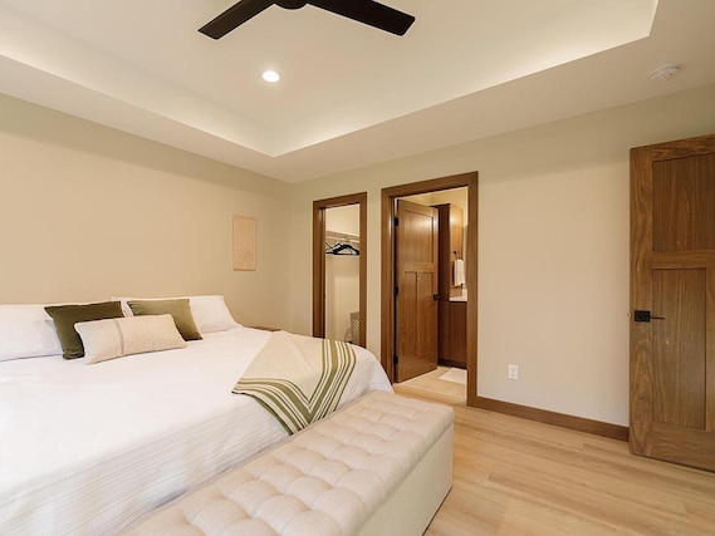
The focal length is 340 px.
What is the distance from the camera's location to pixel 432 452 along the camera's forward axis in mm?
1651

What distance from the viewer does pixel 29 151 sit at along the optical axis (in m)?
2.36

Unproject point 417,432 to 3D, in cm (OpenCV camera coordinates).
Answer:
(28, 76, 160)

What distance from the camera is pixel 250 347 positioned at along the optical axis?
94.7 inches

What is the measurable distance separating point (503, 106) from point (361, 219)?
181 cm

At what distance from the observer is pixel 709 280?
2.14 metres

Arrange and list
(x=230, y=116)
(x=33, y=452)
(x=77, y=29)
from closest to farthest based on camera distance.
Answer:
(x=33, y=452)
(x=77, y=29)
(x=230, y=116)

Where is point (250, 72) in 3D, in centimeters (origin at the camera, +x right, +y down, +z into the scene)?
(-81, -148, 255)

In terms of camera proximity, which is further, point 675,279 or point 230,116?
point 230,116

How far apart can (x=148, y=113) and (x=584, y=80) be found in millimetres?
3048

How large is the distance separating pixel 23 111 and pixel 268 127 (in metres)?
1.87

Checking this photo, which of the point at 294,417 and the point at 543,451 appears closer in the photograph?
the point at 294,417

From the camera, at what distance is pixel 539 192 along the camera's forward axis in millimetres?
2832

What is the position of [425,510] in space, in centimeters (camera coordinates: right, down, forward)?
(31, 112, 159)

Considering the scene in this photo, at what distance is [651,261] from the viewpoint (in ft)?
7.51

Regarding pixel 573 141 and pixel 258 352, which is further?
pixel 573 141

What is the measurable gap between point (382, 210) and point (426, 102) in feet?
4.41

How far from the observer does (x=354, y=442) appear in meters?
1.49

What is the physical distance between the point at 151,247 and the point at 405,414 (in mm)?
2630

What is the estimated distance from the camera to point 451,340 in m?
4.53

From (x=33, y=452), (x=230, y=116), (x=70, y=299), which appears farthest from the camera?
(x=230, y=116)

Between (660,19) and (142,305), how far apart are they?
3.56m

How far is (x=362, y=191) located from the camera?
12.7ft
